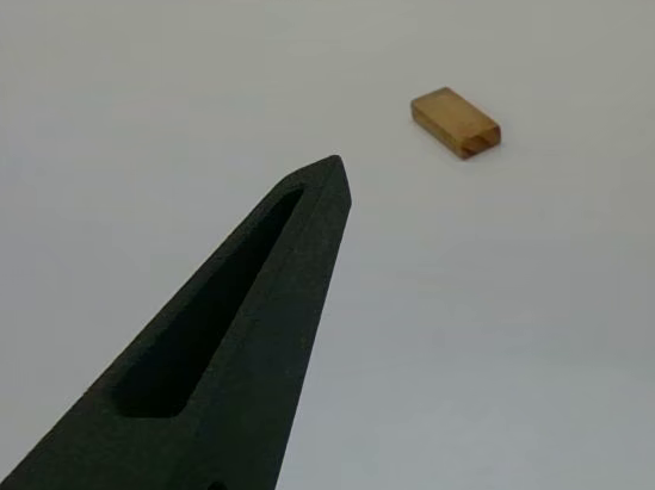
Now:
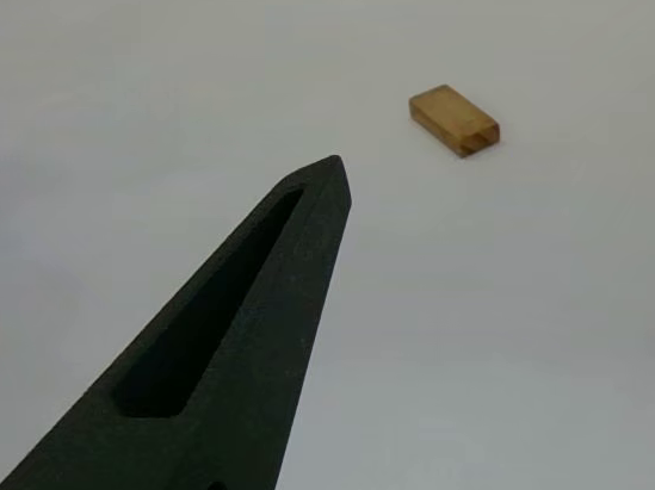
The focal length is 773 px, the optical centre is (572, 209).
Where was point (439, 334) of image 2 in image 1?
[440, 333]
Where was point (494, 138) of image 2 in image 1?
[495, 140]
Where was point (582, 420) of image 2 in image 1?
[583, 419]
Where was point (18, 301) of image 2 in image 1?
[19, 300]
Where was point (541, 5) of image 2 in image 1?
[541, 8]
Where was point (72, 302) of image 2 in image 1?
[73, 301]
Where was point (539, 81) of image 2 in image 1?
[540, 83]
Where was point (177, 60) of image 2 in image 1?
[178, 61]
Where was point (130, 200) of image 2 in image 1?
[131, 201]
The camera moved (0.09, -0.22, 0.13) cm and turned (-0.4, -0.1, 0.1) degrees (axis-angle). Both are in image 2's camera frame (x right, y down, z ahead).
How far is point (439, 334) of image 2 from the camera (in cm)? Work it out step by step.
Same point in image 1: (440, 333)
Lens distortion: small
With the camera's turn undone = (440, 333) rotated by (0.4, 0.1, -0.1) degrees = (442, 328)
Shift in y = 328 - 334 = -6 px, too small to triangulate
Depth by eye ≈ 33.1 cm
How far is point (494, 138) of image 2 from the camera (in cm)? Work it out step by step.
Same point in image 1: (495, 140)
Lens distortion: small
With the camera's turn undone = (495, 140) rotated by (0.4, 0.1, -0.1) degrees = (496, 135)
Shift in y = 135 - 138 = -3 px, too small to triangulate
Depth by eye ≈ 44.2 cm
